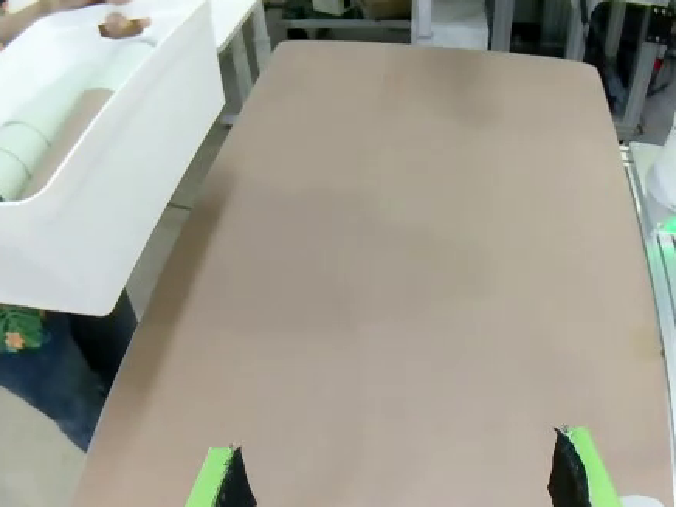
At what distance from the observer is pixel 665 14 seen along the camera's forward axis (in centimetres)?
162.2

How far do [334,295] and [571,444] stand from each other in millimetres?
532

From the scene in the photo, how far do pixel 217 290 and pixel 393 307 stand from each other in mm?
209

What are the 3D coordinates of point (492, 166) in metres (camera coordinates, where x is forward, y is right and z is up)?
(0.769, 0.217, 0.124)

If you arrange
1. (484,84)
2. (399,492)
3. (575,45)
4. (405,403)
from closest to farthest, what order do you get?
(399,492), (405,403), (484,84), (575,45)

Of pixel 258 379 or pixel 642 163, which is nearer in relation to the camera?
pixel 258 379

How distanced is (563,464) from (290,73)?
3.071 ft

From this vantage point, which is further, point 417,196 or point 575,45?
point 575,45

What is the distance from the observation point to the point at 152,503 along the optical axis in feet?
1.63

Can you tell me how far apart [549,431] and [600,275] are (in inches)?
8.73

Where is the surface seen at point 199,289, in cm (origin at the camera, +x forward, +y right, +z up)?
(66.7, -16.8, -4.2)

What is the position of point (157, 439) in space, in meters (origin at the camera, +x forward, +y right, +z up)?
(0.541, -0.189, -0.191)

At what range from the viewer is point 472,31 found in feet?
6.11

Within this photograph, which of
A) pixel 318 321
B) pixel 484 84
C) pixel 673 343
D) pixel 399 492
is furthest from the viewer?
pixel 484 84

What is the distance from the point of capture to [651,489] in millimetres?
457

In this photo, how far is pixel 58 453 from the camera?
4.879 ft

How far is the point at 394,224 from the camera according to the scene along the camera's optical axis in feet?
2.33

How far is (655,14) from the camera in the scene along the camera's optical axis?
1647mm

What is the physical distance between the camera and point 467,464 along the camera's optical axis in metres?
0.50

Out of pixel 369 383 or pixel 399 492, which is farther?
pixel 369 383

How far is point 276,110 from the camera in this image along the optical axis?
89.3 centimetres

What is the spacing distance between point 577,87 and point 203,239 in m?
0.67

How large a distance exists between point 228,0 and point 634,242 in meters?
1.05
